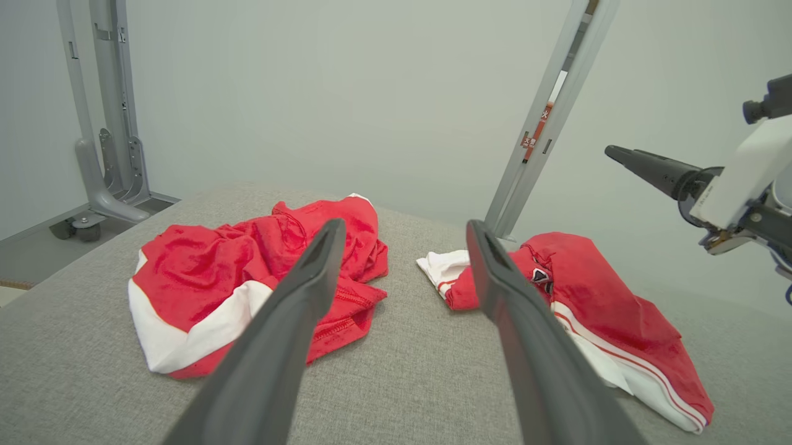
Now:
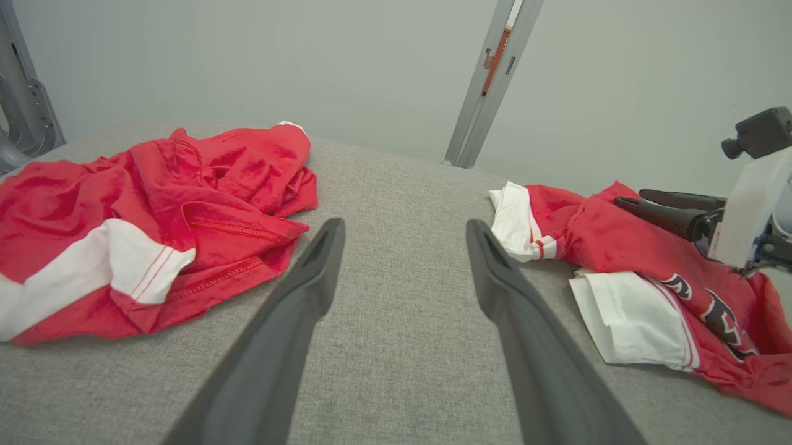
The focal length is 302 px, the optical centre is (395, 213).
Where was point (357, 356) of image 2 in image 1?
[431, 412]
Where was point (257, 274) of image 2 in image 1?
[351, 332]
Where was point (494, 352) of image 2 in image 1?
hidden
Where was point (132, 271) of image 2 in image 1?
hidden
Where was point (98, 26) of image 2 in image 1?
[196, 99]
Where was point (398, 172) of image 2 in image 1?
[450, 244]
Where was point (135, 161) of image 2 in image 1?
[259, 232]
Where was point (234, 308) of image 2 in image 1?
[332, 360]
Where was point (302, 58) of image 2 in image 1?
[362, 133]
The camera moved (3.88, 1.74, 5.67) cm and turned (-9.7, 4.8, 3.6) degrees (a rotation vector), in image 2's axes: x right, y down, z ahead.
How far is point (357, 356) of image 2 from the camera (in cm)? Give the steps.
Match in image 1: (431, 412)
Lens distortion: small
Corrected for the turn = (431, 412) rotated by (9.7, -4.8, -3.6) degrees = (413, 343)
Disparity in x = 413 - 357 = 56 px
Pixels from centre = 413 - 395 = 18 px
Depth = (focal length * move right - pixels from centre * move ahead) / disparity = (302 * 3.88 - 18 * 5.67) / 56 = (1171.76 - 102.06) / 56 = 1069.7 / 56 = 19.1 cm
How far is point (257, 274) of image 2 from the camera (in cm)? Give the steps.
Match in image 1: (351, 332)
Lens distortion: small
Corrected for the turn = (351, 332) rotated by (9.7, -4.8, -3.6) degrees = (333, 281)
Disparity in x = 333 - 257 = 76 px
Pixels from centre = 333 - 395 = -62 px
Depth = (focal length * move right - pixels from centre * move ahead) / disparity = (302 * 3.88 - (-62) * 5.67) / 76 = (1171.76 - (-351.54)) / 76 = 1523.3 / 76 = 20.0 cm
